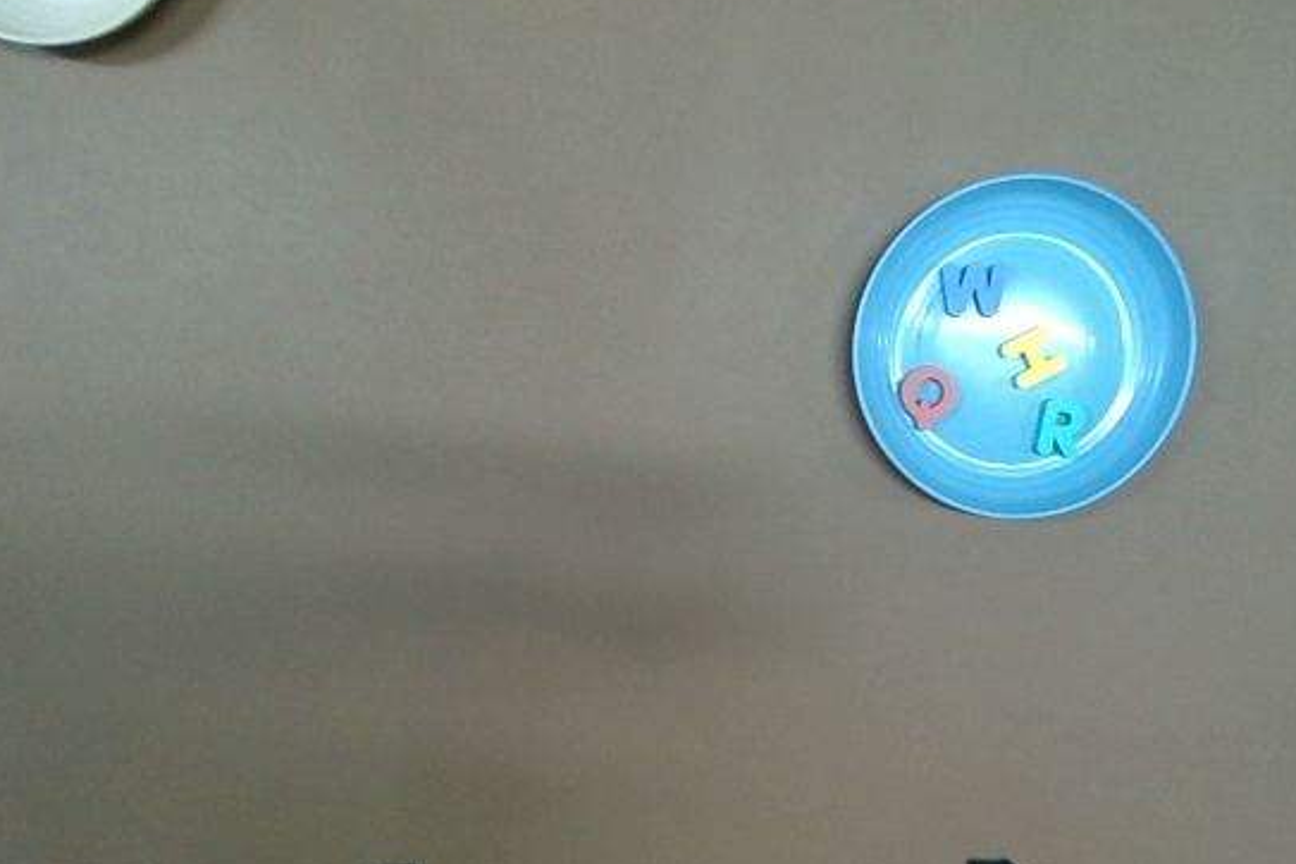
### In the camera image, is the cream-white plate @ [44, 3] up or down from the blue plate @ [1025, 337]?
up

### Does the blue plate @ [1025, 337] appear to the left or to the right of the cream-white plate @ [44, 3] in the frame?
right

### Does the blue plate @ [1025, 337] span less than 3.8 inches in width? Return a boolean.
false

